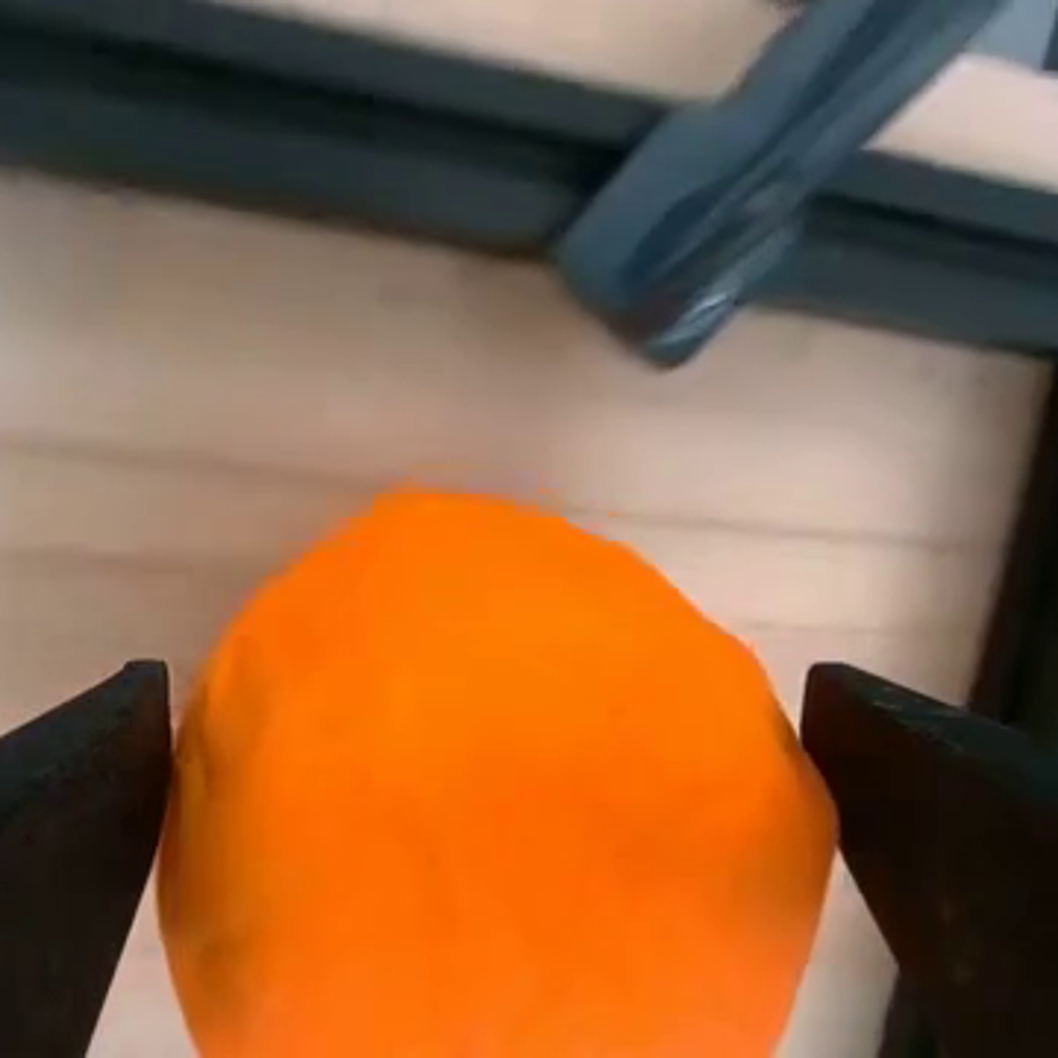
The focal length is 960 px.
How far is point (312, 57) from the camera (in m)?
0.106
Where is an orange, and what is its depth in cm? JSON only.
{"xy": [492, 780], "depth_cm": 8.8}
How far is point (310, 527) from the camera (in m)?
0.136
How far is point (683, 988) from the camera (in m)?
0.087
